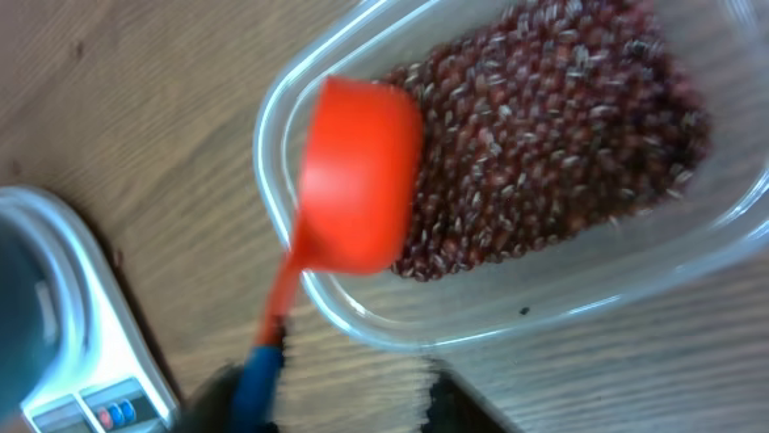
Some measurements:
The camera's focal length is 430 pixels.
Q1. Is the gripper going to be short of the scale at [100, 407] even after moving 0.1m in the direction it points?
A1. yes

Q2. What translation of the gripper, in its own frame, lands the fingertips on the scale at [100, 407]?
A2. left by 0.182m; down by 0.174m; forward by 0.157m

